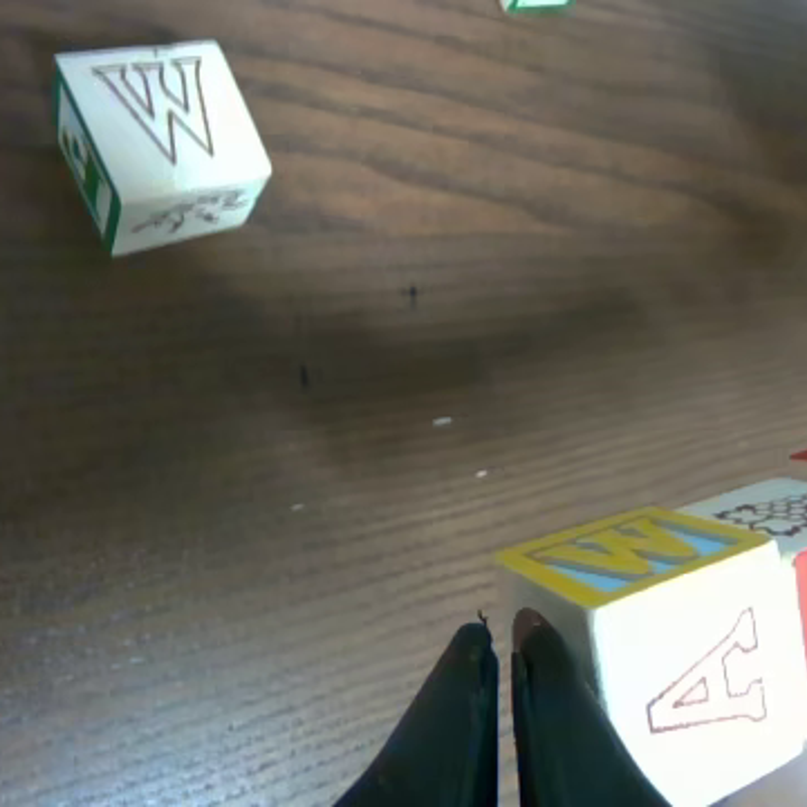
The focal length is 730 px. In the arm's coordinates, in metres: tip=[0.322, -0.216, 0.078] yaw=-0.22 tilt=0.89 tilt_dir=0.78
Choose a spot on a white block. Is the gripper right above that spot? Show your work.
White block: at (158, 137)
Where the gripper would land: (502, 663)
Gap right in the picture ≈ -0.044 m
Gap up in the picture ≈ 0.092 m
Picture right, in the arm's axes = (cos(yaw), sin(yaw)) = (cos(-0.22), sin(-0.22)) = (0.976, -0.218)
Picture up, in the arm's axes = (-sin(yaw), cos(yaw)) = (0.218, 0.976)
Move = gap right × picture right + gap up × picture up = -0.044 × (0.976, -0.218) + 0.092 × (0.218, 0.976) = (-0.023, 0.099) m
Target = tip + move = (0.322, -0.216) + (-0.023, 0.099) = (0.299, -0.117) m
Distance to move = √((-0.023)² + 0.099²) = 0.102 m
Lined up (within 0.02 m)? 0.102 ≥ 0.02, so no
